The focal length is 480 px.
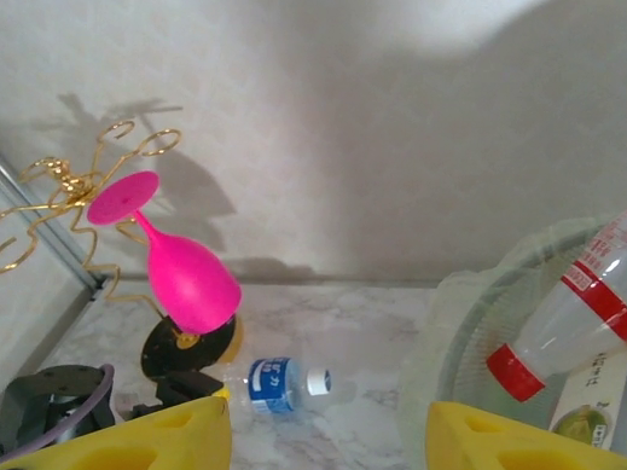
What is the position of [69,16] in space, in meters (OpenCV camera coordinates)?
(-0.275, -0.246, 0.541)

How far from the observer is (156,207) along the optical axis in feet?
2.436

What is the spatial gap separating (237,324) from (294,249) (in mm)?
138

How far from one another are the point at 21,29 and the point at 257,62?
11.89 inches

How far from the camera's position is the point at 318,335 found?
652mm

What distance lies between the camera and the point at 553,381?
0.254 metres

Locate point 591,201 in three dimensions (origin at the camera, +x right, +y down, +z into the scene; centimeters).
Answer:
(30.7, -3.7, 51.4)

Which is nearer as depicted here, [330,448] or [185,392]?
[185,392]

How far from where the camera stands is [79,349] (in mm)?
791

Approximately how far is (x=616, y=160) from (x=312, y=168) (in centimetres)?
33.4

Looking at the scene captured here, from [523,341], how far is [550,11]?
29.8 centimetres

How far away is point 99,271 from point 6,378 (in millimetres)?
238

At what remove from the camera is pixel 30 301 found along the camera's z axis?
85.1 centimetres

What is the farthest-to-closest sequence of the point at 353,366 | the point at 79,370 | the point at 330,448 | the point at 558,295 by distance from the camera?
the point at 353,366, the point at 330,448, the point at 79,370, the point at 558,295

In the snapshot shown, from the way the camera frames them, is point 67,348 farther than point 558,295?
Yes

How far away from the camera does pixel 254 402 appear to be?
54.9cm

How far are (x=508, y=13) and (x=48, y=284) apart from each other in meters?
0.860

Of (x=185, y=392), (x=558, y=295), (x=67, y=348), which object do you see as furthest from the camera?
(x=67, y=348)

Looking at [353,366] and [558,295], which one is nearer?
[558,295]

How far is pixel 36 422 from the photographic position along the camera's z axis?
332 mm

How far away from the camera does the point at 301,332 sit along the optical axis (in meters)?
0.665

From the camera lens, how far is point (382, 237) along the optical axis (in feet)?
2.126

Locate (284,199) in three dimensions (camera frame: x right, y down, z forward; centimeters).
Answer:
(-3.9, -4.8, 65.0)
